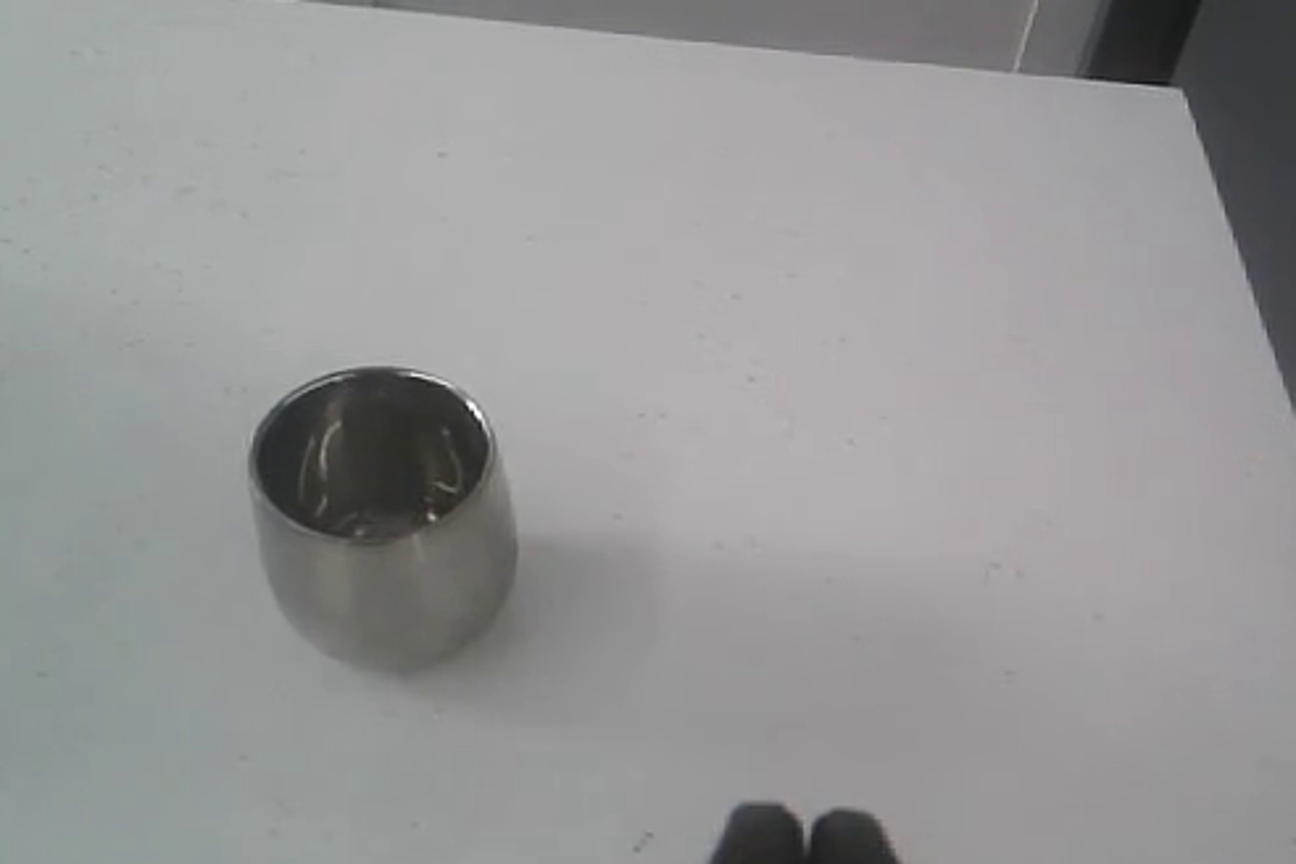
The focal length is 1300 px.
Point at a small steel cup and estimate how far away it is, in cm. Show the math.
Position in the image: (346, 486)
Edge pixels: (354, 369), (414, 666)
Apparent size = √((414 - 354)² + (666 - 369)²) = 303 px
True size ≈ 9.2 cm
Distance = focal length · true size / apparent size = 1300 · 9.2 / 303 = 39.5 cm
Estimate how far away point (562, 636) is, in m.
0.434
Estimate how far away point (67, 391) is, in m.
0.474
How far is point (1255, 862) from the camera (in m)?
0.412
